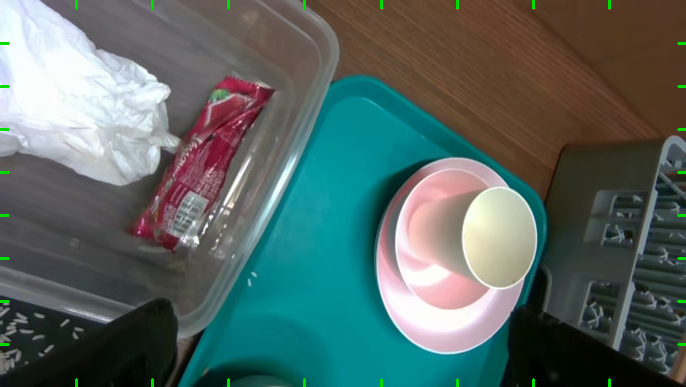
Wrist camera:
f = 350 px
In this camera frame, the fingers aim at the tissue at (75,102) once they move up.
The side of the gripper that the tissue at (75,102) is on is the left.
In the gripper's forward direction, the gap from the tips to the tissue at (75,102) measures 131mm.
